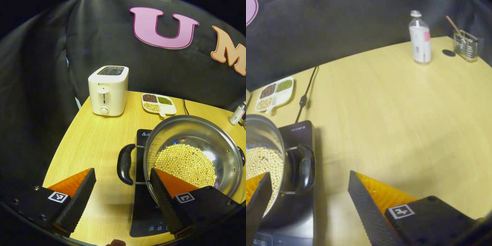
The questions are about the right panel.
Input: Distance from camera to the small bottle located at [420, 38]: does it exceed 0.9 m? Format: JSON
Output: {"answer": false}
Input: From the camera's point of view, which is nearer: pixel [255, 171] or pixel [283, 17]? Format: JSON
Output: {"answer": "pixel [255, 171]"}
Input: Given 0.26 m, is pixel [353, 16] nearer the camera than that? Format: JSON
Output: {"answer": false}
